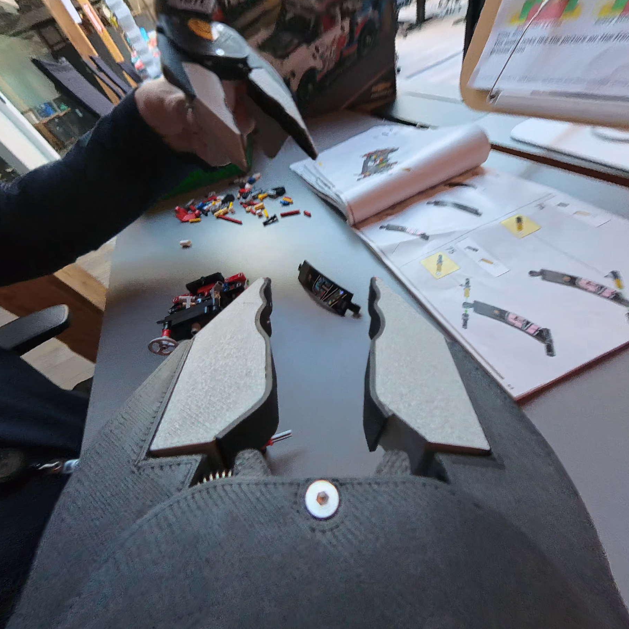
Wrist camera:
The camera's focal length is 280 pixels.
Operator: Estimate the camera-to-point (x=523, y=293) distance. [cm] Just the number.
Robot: 22.9
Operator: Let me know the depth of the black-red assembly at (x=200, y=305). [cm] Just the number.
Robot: 26.6
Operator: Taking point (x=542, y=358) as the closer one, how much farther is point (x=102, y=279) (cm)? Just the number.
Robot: 178.8
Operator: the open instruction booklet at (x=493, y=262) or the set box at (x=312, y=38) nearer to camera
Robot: open instruction booklet
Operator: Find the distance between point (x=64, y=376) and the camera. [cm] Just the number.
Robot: 142.5
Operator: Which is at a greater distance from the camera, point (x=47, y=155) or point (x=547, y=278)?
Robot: point (x=47, y=155)
